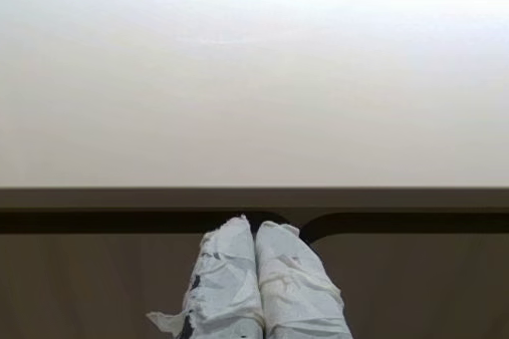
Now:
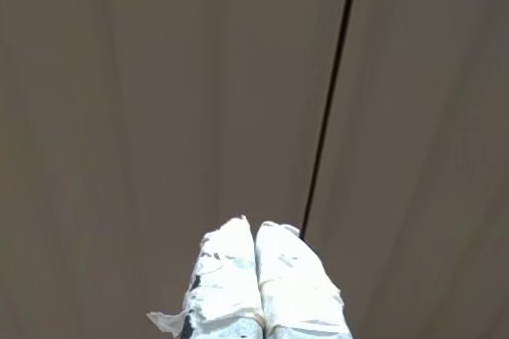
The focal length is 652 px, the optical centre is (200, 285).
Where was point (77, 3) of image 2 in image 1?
[132, 299]
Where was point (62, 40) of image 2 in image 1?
[120, 312]
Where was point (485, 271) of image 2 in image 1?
out of view
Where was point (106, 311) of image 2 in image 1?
out of view
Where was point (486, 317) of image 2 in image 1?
out of view
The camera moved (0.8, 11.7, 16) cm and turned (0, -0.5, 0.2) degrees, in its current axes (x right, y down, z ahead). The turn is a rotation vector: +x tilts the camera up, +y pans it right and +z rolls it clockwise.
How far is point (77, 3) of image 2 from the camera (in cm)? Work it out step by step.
Same point in image 1: (132, 299)
Lens distortion: small
Without the rotation = (132, 299) rotated by (0, 0.5, -0.2) degrees = (138, 299)
Parallax in y = 299 - 3 = 296 px
Pixels from centre = 299 - 285 = 14 px
Depth = (focal length * move down - pixels from centre * move ahead) / parallax = (652 * 11.7 - 14 * 16) / 296 = (7628.4 - 224) / 296 = 7404.4 / 296 = 25.0 cm
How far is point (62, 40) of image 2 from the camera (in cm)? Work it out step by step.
Same point in image 1: (120, 312)
Lens distortion: small
Without the rotation = (120, 312) rotated by (0, 0.5, -0.2) degrees = (126, 312)
Parallax in y = 312 - 40 = 272 px
Pixels from centre = 312 - 285 = 27 px
Depth = (focal length * move down - pixels from centre * move ahead) / parallax = (652 * 11.7 - 27 * 16) / 272 = (7628.4 - 432) / 272 = 7196.4 / 272 = 26.5 cm
